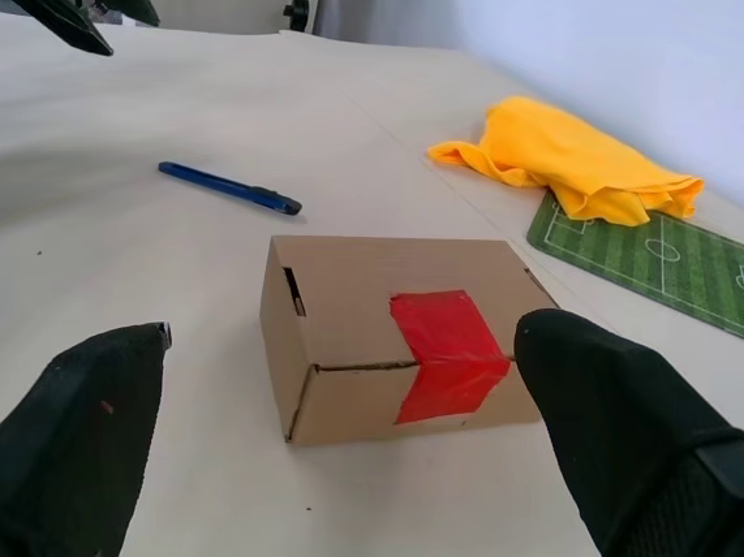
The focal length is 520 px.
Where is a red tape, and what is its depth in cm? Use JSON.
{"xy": [444, 329], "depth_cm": 22.1}
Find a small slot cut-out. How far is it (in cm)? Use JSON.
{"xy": [288, 271], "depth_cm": 23.2}
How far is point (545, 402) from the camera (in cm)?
9.0
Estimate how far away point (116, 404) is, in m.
0.07
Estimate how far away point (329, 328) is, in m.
0.21
